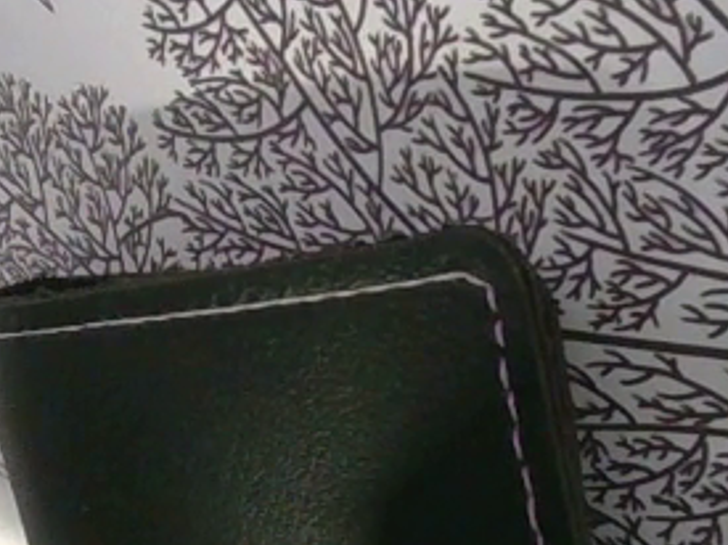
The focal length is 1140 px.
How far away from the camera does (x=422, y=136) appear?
0.103m

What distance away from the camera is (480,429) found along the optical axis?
0.300ft

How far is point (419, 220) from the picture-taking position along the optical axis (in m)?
0.106

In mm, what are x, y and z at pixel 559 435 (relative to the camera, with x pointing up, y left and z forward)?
(-13, -16, 91)

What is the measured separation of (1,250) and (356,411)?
0.071 m

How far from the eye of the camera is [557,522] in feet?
0.297

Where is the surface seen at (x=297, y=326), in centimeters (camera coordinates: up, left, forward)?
(-0.5, 0.6, 9.9)

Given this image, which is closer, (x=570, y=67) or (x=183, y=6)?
(x=570, y=67)

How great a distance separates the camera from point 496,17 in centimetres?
9.6

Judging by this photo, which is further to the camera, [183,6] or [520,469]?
[183,6]

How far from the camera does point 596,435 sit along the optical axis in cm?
9.9

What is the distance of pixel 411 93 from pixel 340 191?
13 millimetres

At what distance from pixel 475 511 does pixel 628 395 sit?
17 millimetres

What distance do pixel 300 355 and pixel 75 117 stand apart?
50 millimetres

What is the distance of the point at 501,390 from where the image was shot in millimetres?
90

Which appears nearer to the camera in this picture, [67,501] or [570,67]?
[570,67]

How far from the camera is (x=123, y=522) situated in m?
0.120

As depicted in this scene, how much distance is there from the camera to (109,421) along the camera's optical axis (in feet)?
0.381

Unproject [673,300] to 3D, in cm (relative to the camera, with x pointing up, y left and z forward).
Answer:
(-0.2, -2.5, 9.2)

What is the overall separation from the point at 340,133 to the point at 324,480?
0.033 metres
